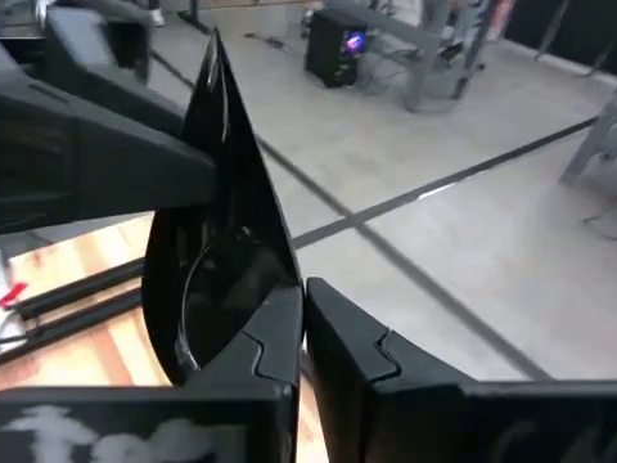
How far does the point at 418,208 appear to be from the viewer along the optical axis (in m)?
2.398

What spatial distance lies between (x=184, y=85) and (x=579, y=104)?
11.499 ft

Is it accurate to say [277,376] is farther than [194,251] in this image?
No

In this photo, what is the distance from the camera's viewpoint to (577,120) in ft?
12.035

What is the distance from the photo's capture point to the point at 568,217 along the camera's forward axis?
99.24 inches

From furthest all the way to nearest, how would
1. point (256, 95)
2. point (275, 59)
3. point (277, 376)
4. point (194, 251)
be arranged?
point (275, 59) > point (256, 95) > point (194, 251) > point (277, 376)

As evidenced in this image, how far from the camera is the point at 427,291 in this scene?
6.262 ft

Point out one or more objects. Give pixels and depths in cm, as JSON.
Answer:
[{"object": "teardrop plate", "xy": [225, 245], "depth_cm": 12.0}]

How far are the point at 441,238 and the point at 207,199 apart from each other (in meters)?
2.222

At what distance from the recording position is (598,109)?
389.8 cm

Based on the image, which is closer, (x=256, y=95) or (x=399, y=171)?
(x=399, y=171)

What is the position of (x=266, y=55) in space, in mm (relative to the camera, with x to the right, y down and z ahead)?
(-417, -1732, 4077)

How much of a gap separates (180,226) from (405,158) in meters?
2.814

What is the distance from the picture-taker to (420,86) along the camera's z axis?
337.6 centimetres

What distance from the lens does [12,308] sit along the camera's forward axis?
51.6cm

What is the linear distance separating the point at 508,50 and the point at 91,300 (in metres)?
5.620

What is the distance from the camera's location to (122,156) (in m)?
0.100

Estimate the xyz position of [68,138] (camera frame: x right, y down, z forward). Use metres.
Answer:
(-0.058, -0.023, 0.096)
